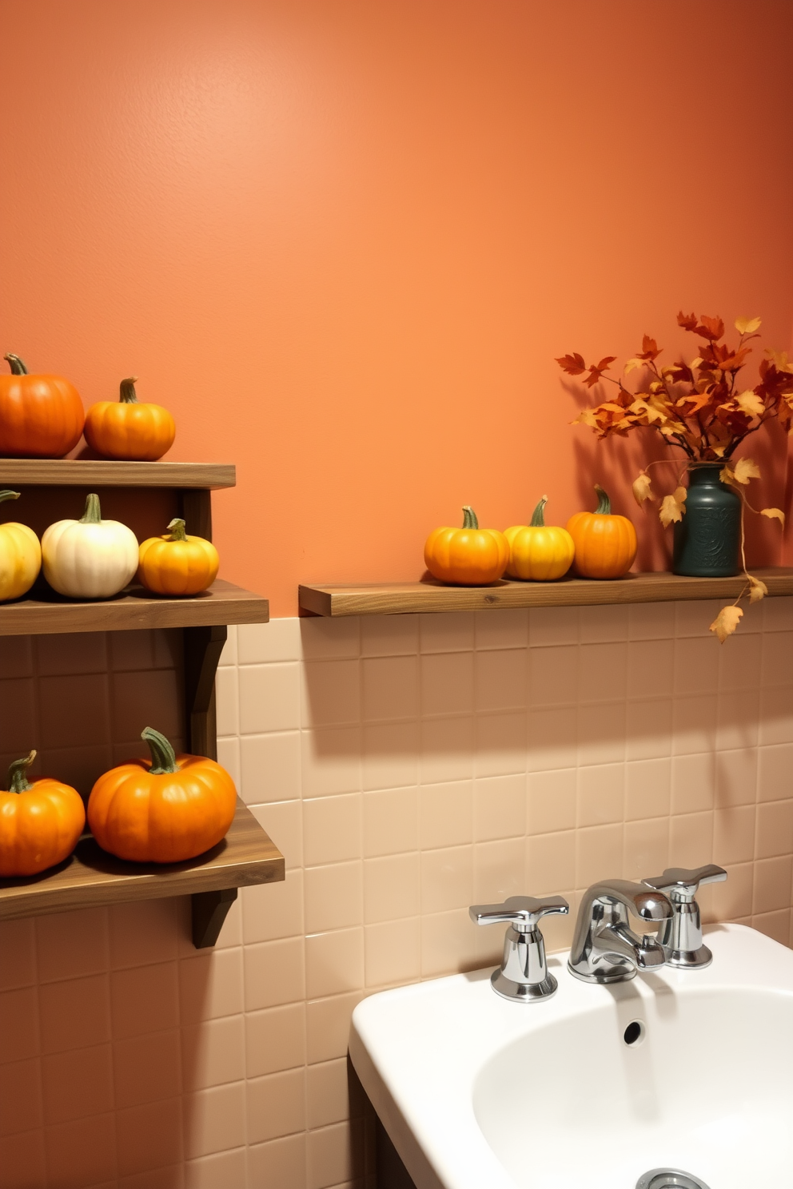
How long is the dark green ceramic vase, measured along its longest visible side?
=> 120 mm
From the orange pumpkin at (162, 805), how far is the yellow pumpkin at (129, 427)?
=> 313 mm
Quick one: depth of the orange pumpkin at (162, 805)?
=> 978 mm
